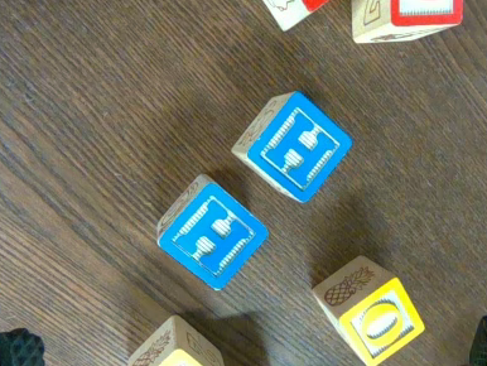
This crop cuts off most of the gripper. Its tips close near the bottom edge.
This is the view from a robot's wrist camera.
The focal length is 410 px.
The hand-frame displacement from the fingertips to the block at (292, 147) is two centimetres right, three centimetres up and seven centimetres forward.
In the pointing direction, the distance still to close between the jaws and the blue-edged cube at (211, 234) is six centimetres.
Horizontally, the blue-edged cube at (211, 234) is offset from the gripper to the left.
